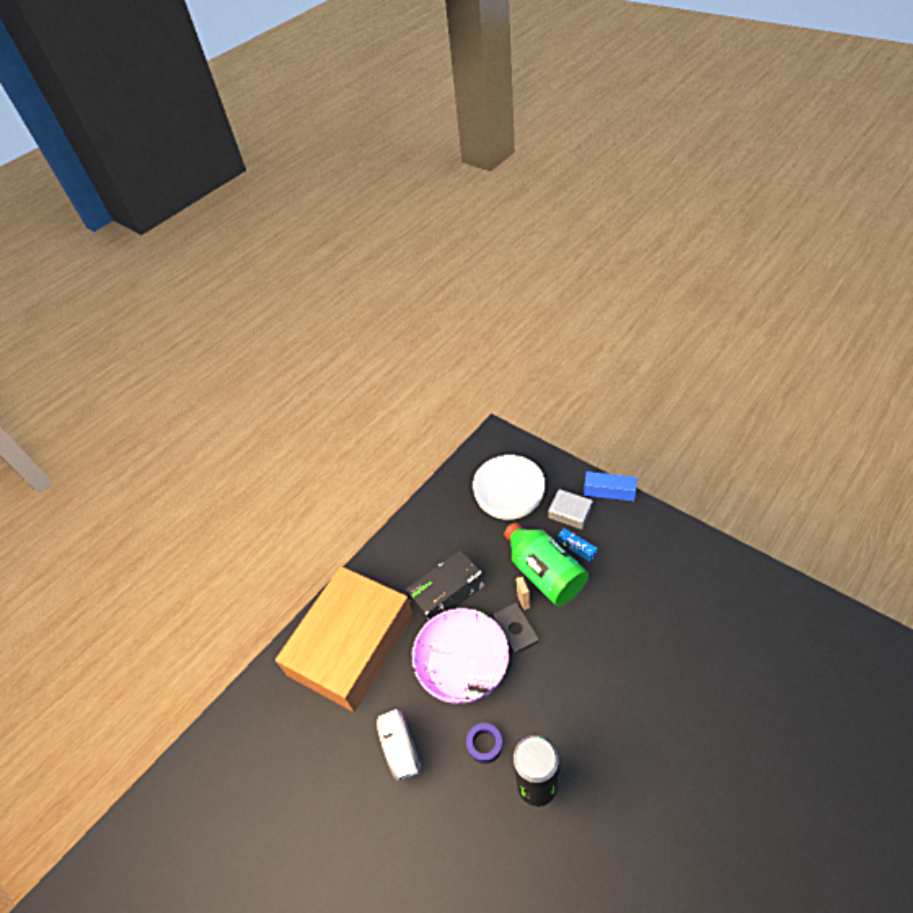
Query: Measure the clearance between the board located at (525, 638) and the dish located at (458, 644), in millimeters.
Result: 13
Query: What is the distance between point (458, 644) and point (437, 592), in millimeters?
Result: 84
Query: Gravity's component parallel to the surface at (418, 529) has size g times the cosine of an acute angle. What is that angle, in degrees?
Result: 90
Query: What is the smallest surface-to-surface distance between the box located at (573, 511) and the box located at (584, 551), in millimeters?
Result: 20
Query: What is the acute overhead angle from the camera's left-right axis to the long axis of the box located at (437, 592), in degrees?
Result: 38
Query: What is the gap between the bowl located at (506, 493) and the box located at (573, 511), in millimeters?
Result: 19
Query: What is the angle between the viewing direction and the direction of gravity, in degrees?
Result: 39
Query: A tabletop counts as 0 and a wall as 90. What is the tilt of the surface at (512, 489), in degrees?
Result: 0
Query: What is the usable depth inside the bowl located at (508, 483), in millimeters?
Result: 43
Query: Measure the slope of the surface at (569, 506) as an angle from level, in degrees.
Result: 1
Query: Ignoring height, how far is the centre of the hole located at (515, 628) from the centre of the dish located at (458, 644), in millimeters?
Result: 96
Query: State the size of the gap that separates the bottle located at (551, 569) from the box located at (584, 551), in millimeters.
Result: 23
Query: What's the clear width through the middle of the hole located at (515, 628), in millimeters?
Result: 21
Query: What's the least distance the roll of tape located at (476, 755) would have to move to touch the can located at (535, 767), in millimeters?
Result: 36
